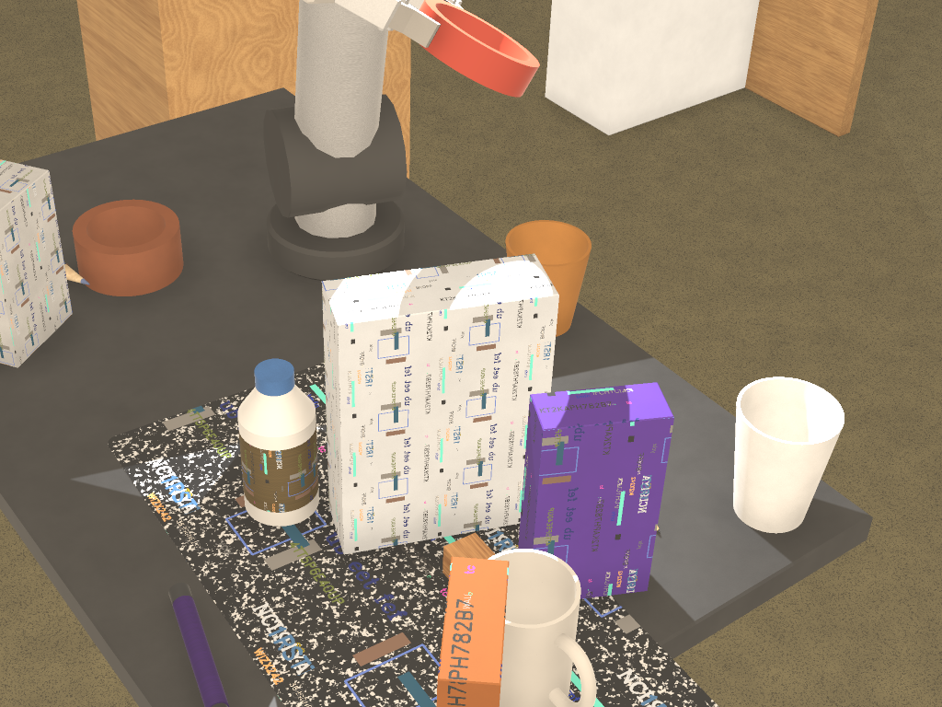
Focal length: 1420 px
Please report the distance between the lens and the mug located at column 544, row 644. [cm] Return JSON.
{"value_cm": 94.2}
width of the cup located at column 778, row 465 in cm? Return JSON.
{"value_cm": 7.2}
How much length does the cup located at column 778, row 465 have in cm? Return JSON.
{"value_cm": 12.3}
